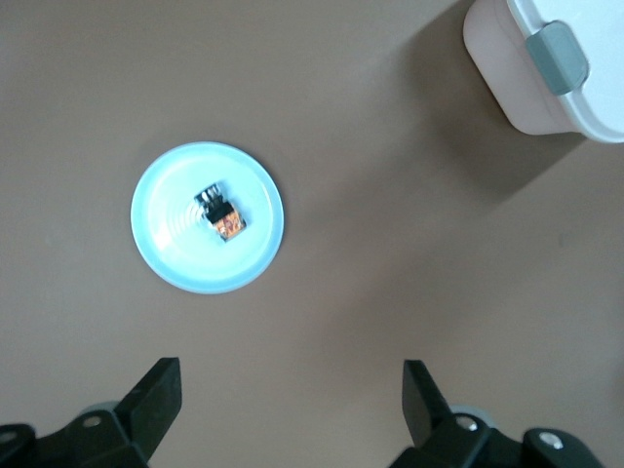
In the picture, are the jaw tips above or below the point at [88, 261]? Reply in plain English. The jaw tips appear below the point at [88, 261] in the picture.
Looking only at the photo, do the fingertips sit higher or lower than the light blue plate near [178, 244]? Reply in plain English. In the photo, the fingertips appear lower than the light blue plate near [178, 244].
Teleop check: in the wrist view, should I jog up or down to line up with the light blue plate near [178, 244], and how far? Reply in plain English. The vertical component of the light blue plate's offset from the gripper axis, in the wrist image, is 0.027 m up.
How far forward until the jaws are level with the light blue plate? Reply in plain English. Projected onto the approach axis, the distance from the fingertips to the light blue plate comes to 0.319 m.
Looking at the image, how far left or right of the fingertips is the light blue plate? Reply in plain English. The left-right offset of the light blue plate with respect to the end effector is 0.163 m left.
